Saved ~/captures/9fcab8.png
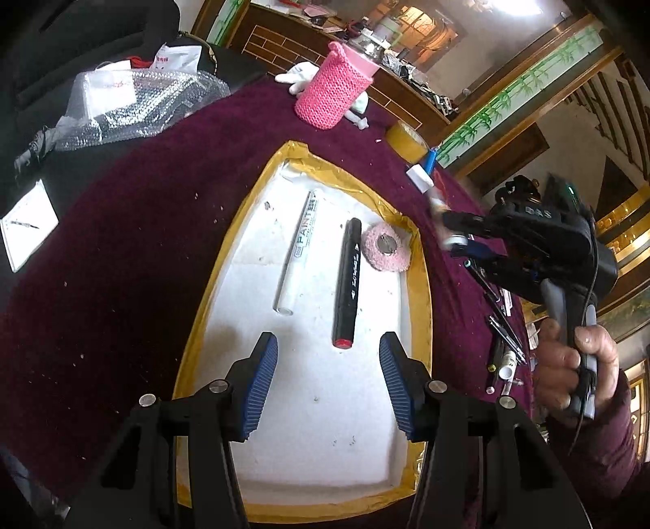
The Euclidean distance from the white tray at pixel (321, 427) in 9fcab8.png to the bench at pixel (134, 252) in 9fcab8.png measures 18.7cm.
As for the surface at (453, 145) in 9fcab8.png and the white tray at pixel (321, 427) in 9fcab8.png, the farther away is the surface at (453, 145) in 9fcab8.png.
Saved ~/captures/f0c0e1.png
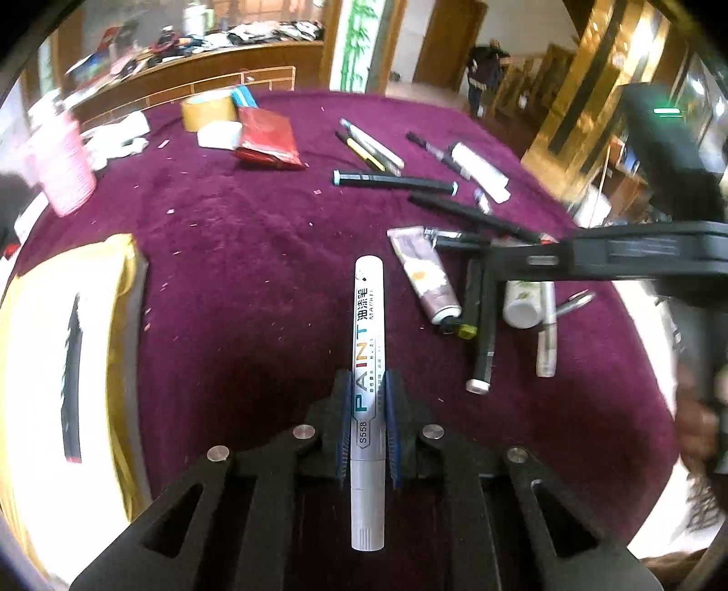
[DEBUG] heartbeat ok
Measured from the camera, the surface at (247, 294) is 19.1cm away.
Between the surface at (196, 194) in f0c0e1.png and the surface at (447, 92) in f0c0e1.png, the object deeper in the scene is the surface at (447, 92) in f0c0e1.png.
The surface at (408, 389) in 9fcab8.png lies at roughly 8.0cm from the camera.
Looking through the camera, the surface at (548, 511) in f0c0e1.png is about 4.2cm away.
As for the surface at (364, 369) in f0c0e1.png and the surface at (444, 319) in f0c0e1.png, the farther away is the surface at (444, 319) in f0c0e1.png.
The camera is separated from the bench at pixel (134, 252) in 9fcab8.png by 14.1cm.
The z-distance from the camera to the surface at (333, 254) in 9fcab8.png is 23.6cm.
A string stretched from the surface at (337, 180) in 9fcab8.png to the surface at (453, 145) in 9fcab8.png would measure 132.6cm.
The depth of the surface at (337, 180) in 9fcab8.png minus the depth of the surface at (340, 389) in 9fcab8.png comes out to 6.3cm.
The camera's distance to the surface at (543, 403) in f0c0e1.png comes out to 18.3cm.
